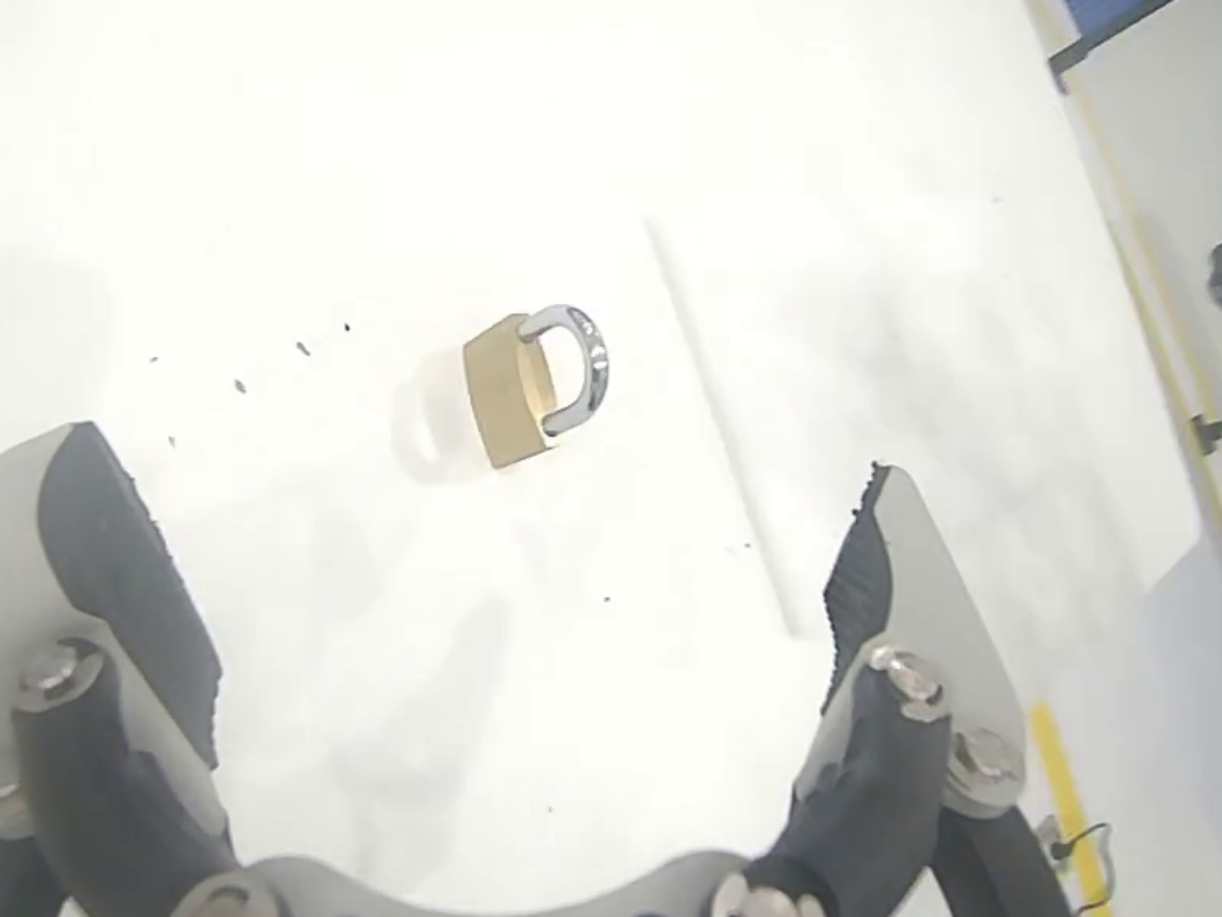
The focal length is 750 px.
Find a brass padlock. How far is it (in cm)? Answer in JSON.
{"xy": [510, 384], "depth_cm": 23.9}
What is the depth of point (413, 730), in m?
0.23
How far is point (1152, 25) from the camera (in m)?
2.35
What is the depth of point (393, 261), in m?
0.26
